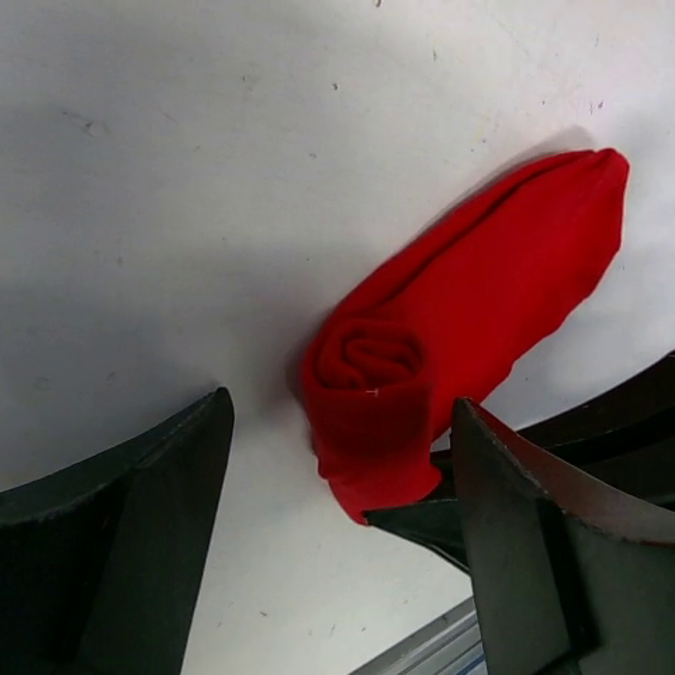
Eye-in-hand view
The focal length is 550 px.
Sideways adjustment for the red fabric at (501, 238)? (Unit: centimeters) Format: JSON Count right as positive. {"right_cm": 5.5}
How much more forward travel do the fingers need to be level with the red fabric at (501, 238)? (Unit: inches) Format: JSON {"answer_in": 2.8}
